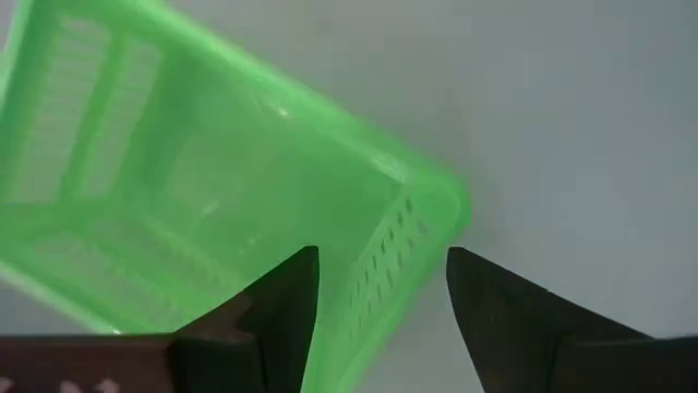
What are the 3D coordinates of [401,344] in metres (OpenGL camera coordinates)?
(0.027, -0.079, -0.193)

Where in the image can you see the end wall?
[420, 218]

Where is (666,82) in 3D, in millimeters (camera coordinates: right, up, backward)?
(139, 52, -155)

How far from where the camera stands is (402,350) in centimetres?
19.3

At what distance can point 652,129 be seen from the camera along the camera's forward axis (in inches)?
6.23

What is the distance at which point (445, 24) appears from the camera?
162 millimetres

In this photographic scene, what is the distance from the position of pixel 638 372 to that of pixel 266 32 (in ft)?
0.603

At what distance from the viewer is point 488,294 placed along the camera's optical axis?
0.080 m

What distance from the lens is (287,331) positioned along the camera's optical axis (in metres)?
0.071

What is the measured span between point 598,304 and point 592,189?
58mm

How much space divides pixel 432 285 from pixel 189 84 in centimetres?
16.2

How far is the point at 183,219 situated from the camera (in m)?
0.192

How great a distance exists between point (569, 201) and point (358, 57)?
4.85 inches

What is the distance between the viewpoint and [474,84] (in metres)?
0.165

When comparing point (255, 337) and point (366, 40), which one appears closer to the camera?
point (255, 337)

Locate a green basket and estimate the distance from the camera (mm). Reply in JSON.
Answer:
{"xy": [218, 187], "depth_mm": 188}

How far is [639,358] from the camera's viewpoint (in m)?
0.043
